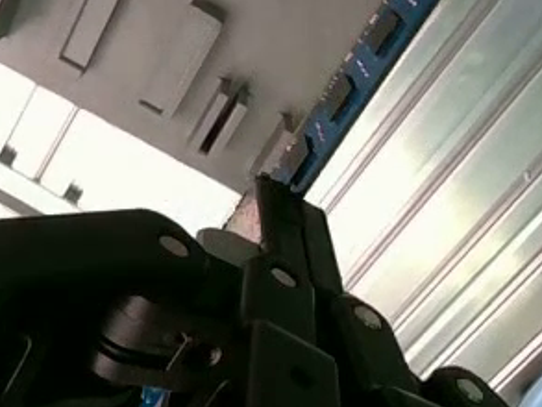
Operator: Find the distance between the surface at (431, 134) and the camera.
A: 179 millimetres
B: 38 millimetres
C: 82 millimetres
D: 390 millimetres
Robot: D
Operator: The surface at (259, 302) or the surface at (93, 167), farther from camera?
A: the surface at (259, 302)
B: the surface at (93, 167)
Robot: B
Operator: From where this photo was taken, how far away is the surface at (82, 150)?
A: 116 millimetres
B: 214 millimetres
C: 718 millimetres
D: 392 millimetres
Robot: D
